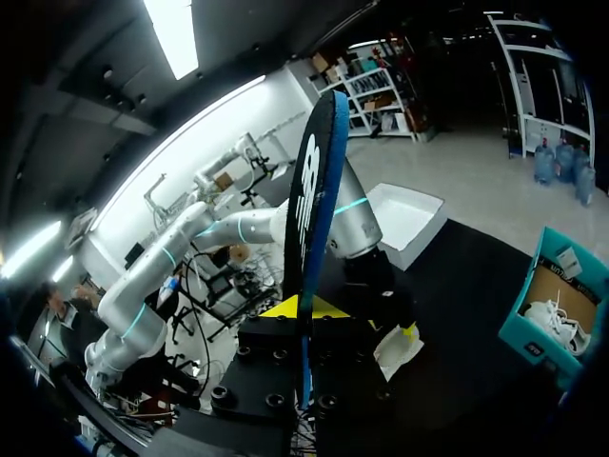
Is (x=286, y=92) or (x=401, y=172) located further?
(x=286, y=92)

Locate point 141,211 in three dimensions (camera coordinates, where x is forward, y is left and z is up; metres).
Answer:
(3.642, 3.954, 0.305)

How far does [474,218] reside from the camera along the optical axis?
1348 millimetres

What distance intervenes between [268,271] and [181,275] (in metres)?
0.991

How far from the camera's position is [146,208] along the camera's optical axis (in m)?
3.675

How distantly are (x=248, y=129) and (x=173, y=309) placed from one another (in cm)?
390.6

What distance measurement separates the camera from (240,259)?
276.7 cm

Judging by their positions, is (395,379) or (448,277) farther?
(448,277)

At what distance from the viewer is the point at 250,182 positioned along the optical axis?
2.908m

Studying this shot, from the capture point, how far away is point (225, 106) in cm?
375.2

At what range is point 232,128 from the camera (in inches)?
156.41

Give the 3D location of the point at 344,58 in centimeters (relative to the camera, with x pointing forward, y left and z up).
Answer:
(317.2, -83.2, 355.2)

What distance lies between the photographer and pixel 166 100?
9.602 feet

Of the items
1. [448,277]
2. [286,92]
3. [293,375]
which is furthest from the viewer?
[286,92]

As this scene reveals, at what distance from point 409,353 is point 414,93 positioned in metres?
3.697

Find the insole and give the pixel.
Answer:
(314, 190)

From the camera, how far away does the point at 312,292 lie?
0.293ft

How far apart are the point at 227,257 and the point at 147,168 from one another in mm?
3306
